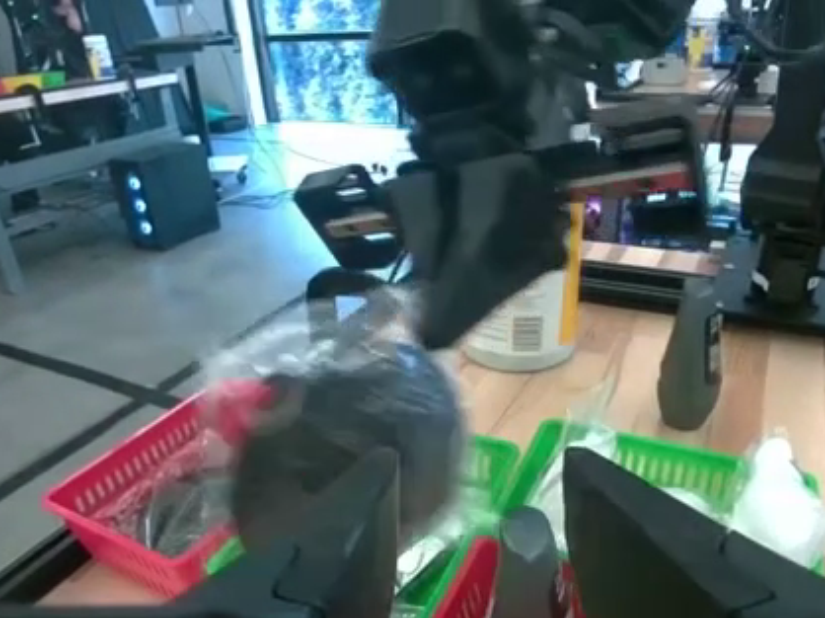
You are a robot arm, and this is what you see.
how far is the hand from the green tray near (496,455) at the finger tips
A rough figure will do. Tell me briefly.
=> Something like 28 centimetres.
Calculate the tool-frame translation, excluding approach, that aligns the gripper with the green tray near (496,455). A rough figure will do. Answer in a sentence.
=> The gripper should go 3 centimetres to the right and 13 centimetres down.
